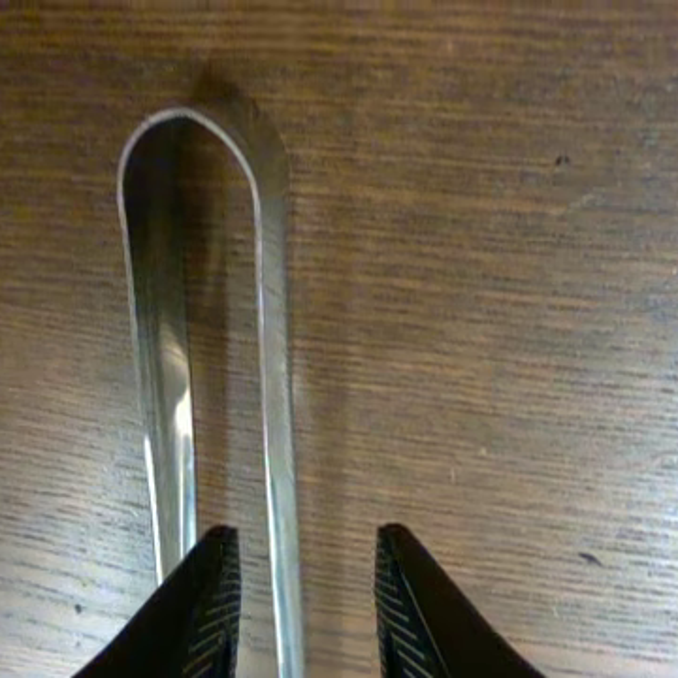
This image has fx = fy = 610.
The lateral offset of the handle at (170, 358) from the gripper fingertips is 3 centimetres to the left.
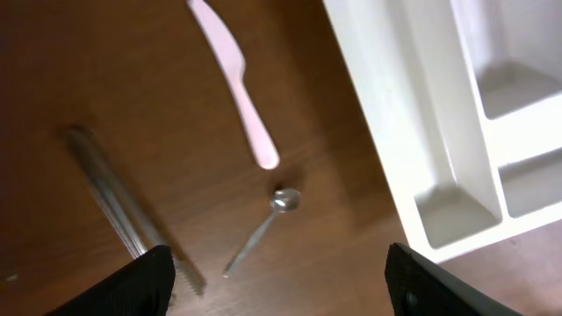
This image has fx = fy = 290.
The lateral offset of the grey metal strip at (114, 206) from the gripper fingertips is 18 centimetres to the left.
